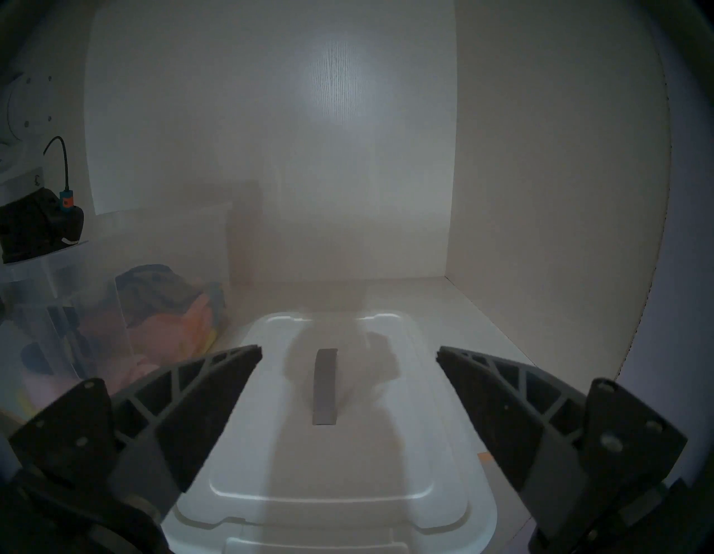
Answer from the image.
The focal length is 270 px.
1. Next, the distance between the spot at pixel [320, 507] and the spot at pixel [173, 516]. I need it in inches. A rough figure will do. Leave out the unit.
5
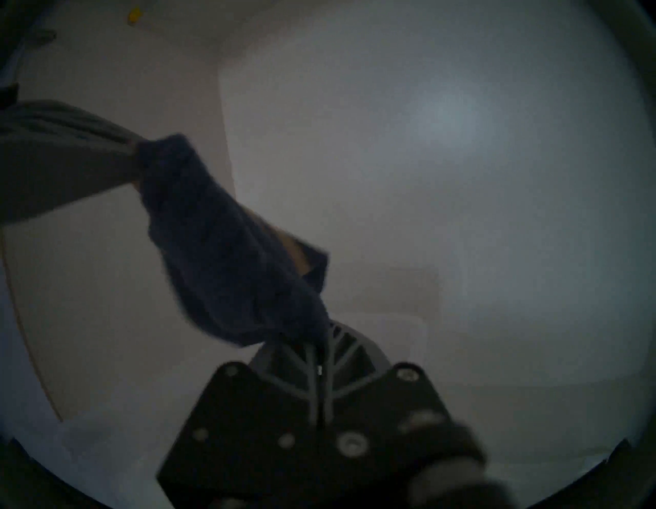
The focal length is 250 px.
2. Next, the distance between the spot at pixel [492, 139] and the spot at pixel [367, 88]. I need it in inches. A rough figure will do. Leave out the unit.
10
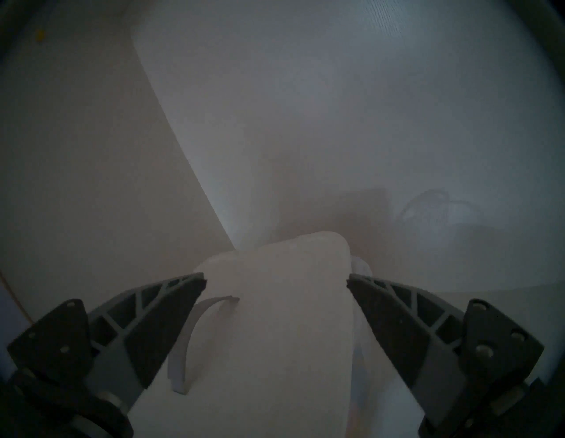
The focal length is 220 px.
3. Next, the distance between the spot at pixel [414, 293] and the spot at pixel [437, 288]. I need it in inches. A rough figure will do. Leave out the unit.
19
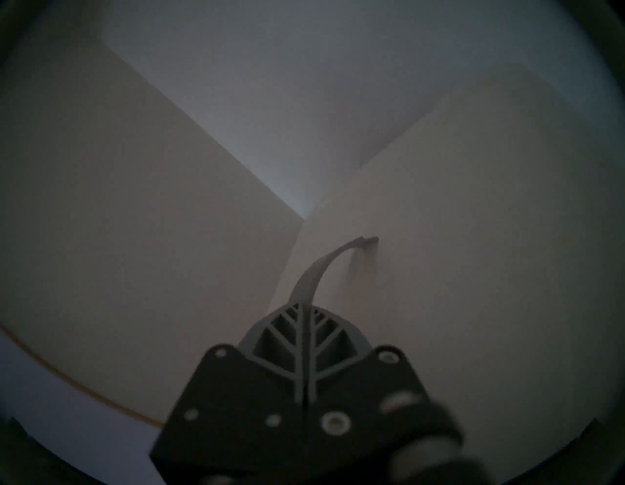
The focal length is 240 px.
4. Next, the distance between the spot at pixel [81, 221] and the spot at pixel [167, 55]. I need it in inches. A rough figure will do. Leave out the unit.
14
